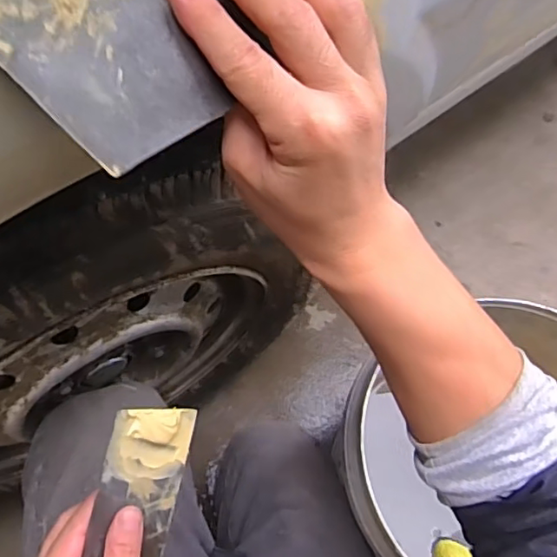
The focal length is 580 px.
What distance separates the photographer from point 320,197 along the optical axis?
0.828ft

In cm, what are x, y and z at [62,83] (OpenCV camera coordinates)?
(-8.0, -7.2, 21.1)

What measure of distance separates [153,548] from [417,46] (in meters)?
0.415

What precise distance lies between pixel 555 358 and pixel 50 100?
2.055ft

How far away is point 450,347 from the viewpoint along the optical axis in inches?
11.55

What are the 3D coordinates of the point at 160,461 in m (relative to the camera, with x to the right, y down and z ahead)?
(-0.081, 0.126, 0.396)

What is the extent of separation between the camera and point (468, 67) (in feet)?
1.887

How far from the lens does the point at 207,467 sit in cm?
89.5

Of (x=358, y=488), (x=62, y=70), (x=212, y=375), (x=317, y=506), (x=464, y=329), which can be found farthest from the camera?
(x=212, y=375)

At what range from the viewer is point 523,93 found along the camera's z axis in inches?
47.47

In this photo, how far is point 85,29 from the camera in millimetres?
215

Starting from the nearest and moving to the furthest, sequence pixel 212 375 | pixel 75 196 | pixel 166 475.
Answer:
pixel 75 196
pixel 166 475
pixel 212 375

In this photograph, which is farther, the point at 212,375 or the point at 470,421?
the point at 212,375

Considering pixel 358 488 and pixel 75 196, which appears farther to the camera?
pixel 358 488

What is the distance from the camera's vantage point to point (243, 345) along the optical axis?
0.771 meters

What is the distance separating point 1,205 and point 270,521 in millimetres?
463

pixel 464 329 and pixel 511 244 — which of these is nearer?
pixel 464 329

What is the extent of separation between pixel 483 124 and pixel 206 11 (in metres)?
1.064

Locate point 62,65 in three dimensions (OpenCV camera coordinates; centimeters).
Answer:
(-8.0, -7.9, 21.1)

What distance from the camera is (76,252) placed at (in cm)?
36.2

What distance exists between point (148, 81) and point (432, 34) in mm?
288

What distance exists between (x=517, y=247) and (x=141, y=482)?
0.852 metres

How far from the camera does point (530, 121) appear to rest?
3.802 feet
